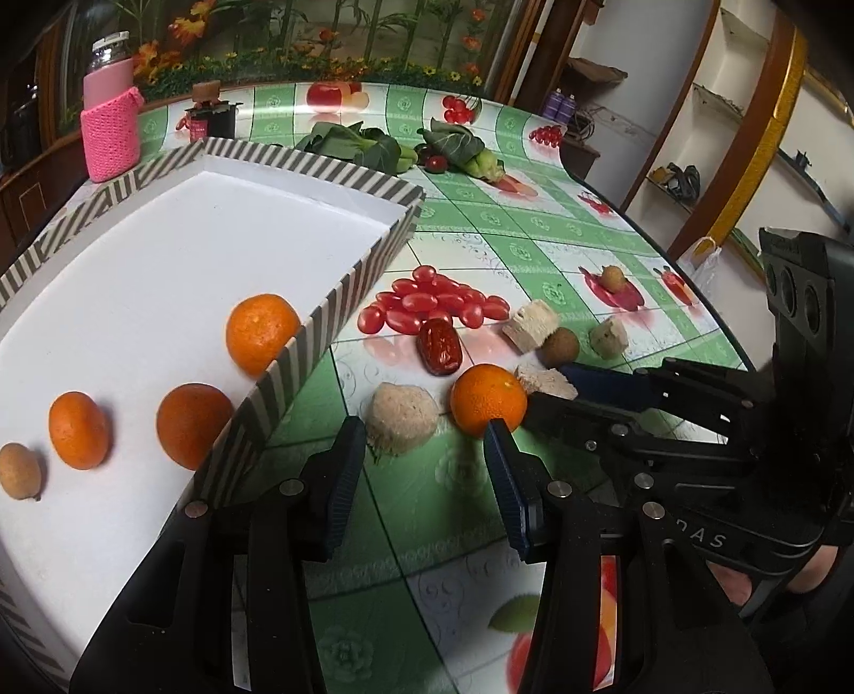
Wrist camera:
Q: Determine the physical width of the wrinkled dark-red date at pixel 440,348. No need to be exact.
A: 2 centimeters, roughly.
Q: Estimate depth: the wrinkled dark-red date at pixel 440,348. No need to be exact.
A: Somewhere near 15 centimeters.
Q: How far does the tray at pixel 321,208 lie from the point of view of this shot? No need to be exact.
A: The camera is 22 centimeters from the tray at pixel 321,208.
